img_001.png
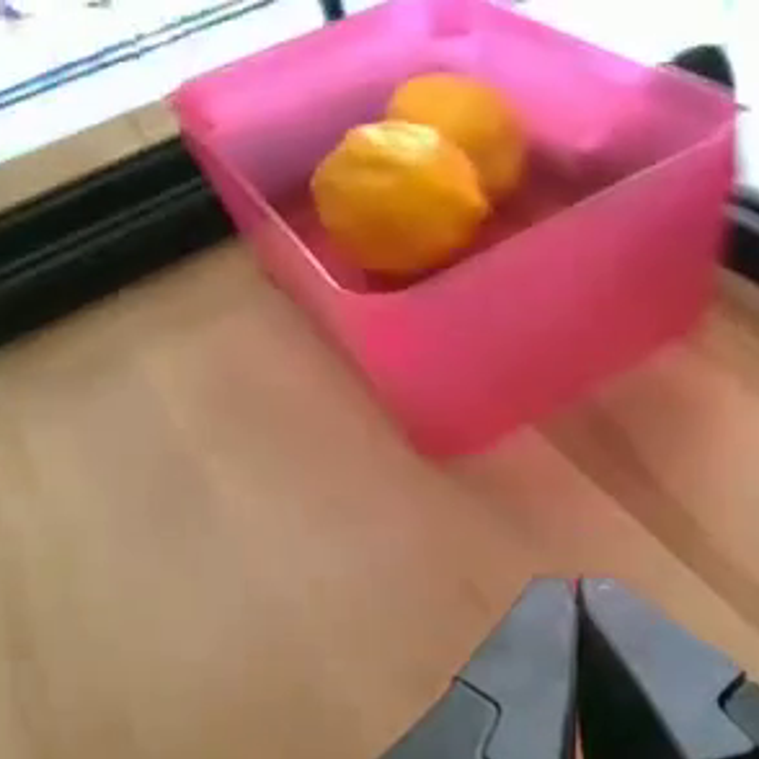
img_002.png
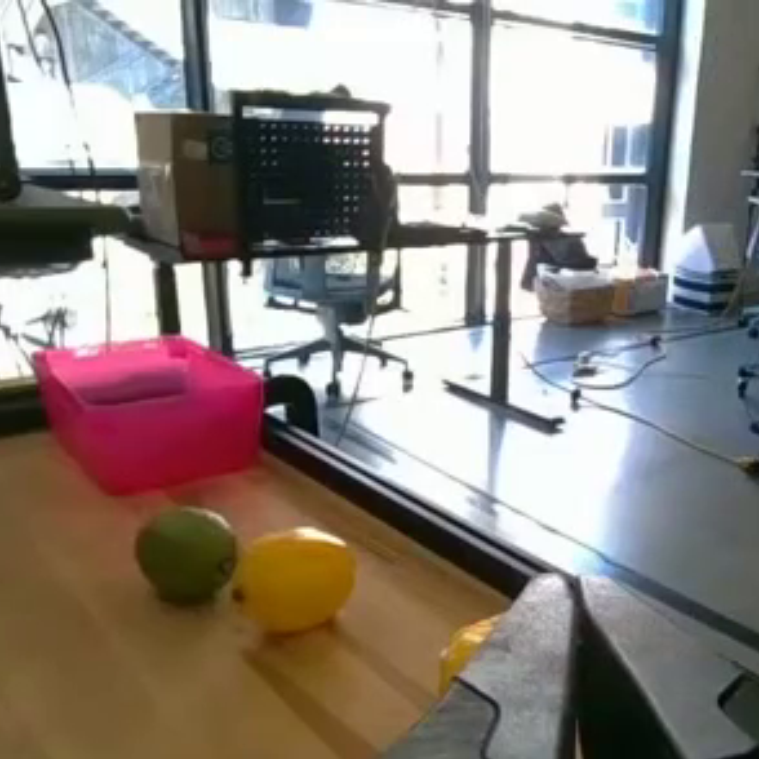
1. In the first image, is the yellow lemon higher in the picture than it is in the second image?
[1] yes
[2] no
[1] yes
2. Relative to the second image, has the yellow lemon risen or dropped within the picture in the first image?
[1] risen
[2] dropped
[1] risen
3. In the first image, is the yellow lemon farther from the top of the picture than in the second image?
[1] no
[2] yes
[1] no
